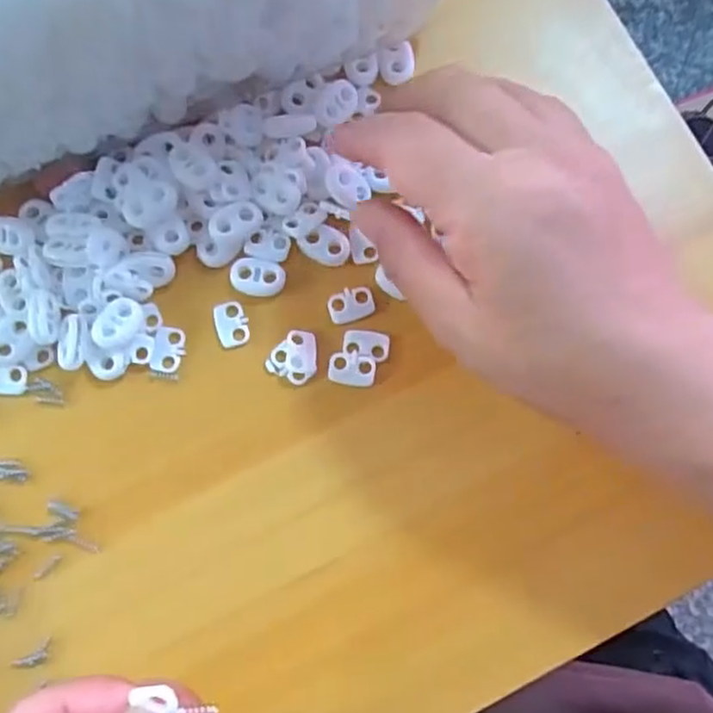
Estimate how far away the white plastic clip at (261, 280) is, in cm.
27.3
